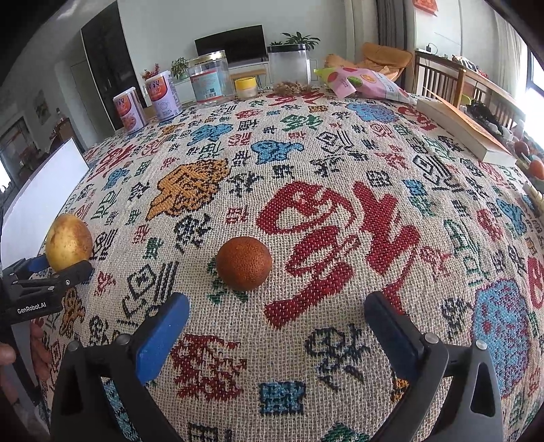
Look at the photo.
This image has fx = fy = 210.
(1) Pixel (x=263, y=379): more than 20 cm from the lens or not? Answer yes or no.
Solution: no
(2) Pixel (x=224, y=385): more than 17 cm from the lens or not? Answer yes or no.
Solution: no
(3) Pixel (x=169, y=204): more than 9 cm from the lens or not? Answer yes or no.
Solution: yes
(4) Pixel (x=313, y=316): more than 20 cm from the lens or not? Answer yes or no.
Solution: no
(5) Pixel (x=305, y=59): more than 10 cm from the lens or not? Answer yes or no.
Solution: yes
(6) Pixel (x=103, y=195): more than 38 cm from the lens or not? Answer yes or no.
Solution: no
